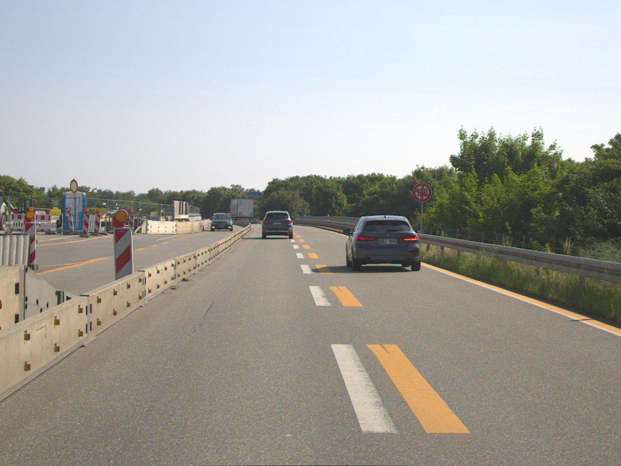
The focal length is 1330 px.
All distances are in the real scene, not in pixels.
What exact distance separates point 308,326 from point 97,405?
7199 millimetres

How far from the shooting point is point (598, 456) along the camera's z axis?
841 cm

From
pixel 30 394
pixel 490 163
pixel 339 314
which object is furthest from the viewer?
pixel 490 163

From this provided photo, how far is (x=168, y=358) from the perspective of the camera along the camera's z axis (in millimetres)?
13547

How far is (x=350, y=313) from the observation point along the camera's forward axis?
776 inches

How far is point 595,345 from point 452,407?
5394mm

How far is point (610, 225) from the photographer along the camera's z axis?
37.2 metres

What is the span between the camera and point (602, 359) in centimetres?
1397

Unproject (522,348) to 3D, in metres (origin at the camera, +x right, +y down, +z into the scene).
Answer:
(2.39, 1.30, 15.02)

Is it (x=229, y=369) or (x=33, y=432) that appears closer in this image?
(x=33, y=432)

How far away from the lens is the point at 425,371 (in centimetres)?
1273

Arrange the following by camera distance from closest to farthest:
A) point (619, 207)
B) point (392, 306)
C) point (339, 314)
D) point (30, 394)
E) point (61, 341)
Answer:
point (30, 394) → point (61, 341) → point (339, 314) → point (392, 306) → point (619, 207)

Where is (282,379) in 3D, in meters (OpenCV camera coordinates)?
(-0.26, 1.33, 12.15)

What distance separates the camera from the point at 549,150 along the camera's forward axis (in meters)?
68.9

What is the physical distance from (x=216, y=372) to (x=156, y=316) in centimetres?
650

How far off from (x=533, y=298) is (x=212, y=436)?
15072 mm

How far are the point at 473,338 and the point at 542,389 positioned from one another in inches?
176

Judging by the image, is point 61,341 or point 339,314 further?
point 339,314

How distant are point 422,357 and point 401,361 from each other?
0.45 m

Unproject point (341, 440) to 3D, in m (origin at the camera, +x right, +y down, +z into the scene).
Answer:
(0.21, 1.39, 8.96)

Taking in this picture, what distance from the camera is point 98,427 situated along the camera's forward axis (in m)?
9.32

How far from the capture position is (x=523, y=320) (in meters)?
18.8

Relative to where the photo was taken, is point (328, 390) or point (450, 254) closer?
point (328, 390)
